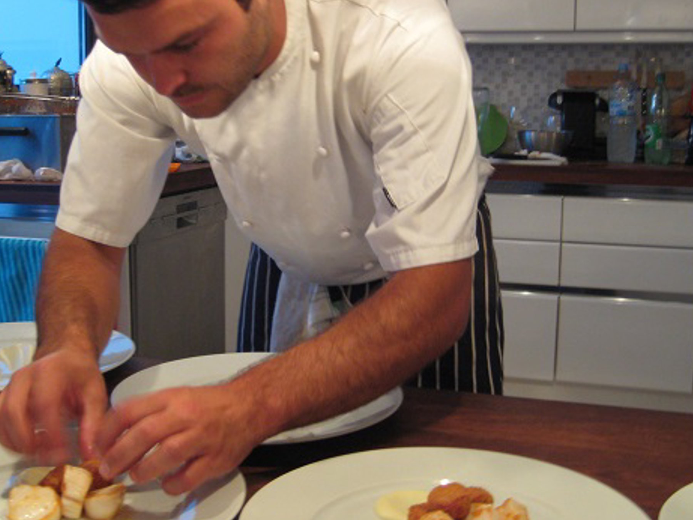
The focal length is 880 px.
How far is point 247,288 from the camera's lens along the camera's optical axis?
159 centimetres

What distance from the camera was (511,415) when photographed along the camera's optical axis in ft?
3.01

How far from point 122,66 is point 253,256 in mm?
527

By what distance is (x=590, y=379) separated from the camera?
286 centimetres

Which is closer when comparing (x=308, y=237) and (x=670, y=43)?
(x=308, y=237)

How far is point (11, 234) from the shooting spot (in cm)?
213

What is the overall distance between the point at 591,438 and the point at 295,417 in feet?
0.98

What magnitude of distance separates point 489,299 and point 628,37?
1.83 meters

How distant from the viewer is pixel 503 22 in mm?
2970

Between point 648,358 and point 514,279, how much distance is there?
0.48 metres

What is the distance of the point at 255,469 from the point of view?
78 cm

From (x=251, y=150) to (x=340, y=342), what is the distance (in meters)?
0.38

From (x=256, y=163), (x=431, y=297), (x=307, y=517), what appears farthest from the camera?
(x=256, y=163)

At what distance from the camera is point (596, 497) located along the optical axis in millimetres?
693

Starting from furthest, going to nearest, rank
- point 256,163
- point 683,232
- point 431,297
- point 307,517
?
point 683,232 > point 256,163 > point 431,297 > point 307,517

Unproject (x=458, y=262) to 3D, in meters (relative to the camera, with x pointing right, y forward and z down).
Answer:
(0.11, 0.88, 0.00)

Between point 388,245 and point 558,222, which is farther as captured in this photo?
point 558,222

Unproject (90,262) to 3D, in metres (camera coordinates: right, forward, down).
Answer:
(-0.33, 1.11, 0.00)

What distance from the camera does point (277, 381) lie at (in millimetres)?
763

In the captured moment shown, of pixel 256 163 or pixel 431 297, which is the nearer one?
pixel 431 297

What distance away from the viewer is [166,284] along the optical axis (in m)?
2.40

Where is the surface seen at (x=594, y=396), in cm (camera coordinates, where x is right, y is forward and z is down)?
(81, 289, 45)

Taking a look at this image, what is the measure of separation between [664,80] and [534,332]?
41.3 inches
